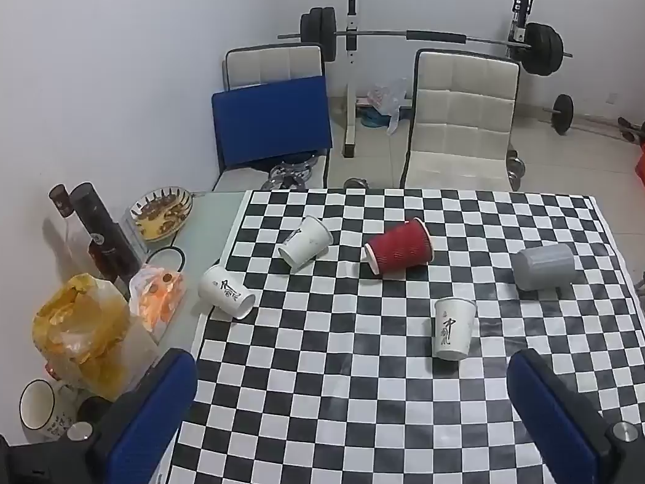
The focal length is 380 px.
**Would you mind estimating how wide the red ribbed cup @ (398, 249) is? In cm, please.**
Roughly 8.1 cm.

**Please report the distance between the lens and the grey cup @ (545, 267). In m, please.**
Close to 0.636 m.

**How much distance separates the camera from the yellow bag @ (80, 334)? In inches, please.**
Maybe 15.1 in.

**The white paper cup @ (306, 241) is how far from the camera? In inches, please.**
Estimated at 28.2 in.

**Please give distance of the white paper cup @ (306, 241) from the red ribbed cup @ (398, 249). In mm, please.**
They're about 175 mm apart.

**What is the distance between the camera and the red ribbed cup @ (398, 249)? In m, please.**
It's roughly 0.687 m from the lens.

